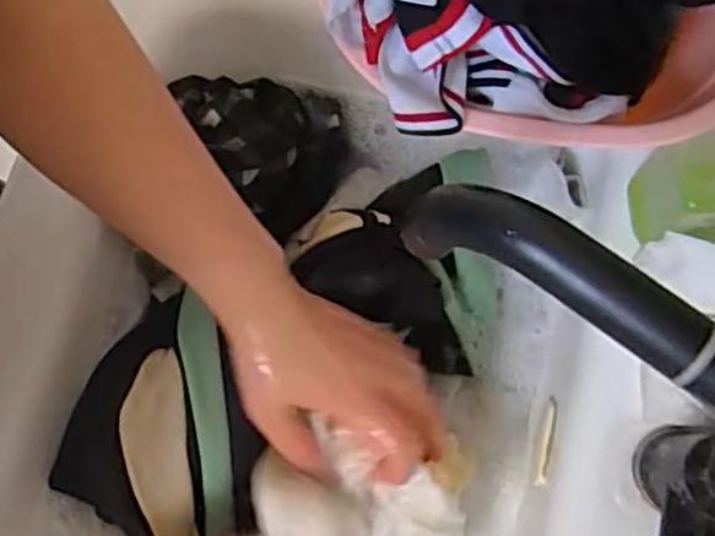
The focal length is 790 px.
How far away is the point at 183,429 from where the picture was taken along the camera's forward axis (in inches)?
19.19

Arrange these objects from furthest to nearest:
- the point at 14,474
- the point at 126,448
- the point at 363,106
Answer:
the point at 363,106 > the point at 14,474 > the point at 126,448

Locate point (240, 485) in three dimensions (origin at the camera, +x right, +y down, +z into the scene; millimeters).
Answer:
(-68, 125, 472)

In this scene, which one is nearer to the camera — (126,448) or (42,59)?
(42,59)

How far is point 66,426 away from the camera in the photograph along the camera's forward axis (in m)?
0.528

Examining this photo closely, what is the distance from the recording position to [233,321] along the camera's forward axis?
434 millimetres

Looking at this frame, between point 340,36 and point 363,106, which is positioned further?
point 363,106

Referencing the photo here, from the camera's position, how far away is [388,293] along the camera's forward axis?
0.490m

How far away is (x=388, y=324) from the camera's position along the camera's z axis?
522 mm

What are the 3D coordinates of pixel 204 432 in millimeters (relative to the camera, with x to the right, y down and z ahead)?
(-93, 97, 485)

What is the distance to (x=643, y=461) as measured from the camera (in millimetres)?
471

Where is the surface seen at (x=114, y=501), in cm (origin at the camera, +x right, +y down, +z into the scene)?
(-15.1, 14.3, 50.5)

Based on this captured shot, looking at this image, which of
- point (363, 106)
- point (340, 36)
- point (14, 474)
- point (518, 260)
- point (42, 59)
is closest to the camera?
point (518, 260)

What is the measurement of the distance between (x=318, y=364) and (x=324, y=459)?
0.203 ft

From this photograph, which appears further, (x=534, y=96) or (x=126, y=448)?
(x=126, y=448)

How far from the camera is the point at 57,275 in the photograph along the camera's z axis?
52.9 centimetres

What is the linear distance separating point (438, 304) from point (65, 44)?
0.907 feet

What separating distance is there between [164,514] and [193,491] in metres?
0.020

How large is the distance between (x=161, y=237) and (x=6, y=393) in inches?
7.53

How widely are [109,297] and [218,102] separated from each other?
151 mm

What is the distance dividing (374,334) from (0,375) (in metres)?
0.244

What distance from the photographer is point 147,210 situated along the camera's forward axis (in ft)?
1.320

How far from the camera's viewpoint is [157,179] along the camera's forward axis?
39.5 centimetres
